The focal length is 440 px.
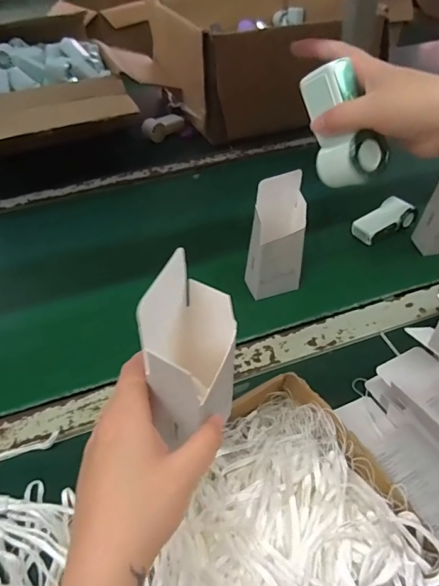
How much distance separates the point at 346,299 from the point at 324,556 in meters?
0.412

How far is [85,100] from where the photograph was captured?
0.786 metres

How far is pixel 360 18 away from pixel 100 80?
1.536ft

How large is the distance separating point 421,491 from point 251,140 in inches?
27.10

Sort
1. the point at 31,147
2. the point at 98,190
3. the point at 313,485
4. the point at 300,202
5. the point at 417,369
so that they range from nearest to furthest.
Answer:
the point at 313,485
the point at 417,369
the point at 300,202
the point at 98,190
the point at 31,147

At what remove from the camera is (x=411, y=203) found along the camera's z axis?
65.5cm

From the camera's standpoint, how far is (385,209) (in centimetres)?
66.0

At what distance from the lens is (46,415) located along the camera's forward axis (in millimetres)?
456

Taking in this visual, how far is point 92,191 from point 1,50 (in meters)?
0.391

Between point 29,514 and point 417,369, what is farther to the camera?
point 417,369

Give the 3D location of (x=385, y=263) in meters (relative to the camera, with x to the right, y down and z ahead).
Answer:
(0.244, -0.043, 0.647)

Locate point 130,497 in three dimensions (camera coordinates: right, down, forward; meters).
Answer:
(-0.047, 0.107, 0.230)

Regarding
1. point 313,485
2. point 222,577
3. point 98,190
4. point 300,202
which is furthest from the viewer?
point 98,190

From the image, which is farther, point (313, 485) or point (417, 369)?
point (417, 369)

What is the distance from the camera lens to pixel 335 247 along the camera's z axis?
2.185ft

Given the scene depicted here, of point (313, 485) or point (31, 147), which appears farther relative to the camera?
point (31, 147)

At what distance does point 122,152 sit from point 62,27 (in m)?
0.307

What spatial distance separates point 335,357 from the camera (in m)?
0.504

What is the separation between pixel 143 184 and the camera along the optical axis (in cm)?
77.9

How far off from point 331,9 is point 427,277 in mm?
795

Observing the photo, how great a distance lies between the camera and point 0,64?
893 millimetres

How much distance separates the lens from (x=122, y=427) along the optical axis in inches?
9.71

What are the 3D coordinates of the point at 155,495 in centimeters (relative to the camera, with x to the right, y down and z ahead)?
(-3.4, 10.8, 23.6)
